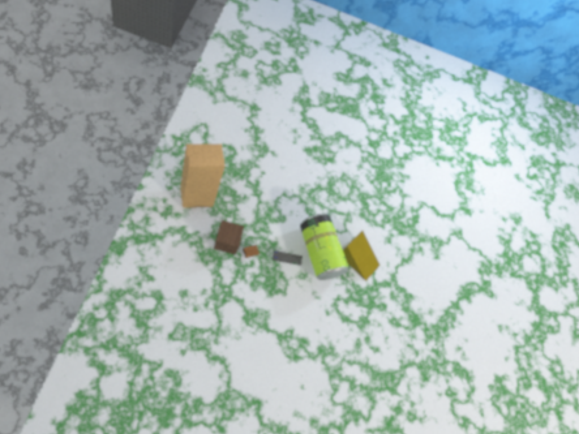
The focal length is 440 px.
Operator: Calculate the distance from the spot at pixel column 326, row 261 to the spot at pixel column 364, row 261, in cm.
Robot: 11.0
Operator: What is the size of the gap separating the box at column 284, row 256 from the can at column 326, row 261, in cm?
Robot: 1.3
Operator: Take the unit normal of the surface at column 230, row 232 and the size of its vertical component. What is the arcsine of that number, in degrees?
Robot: 90
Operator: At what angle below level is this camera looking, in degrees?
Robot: 59
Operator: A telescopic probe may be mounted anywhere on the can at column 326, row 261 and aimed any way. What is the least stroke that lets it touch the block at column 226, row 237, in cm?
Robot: 12.1
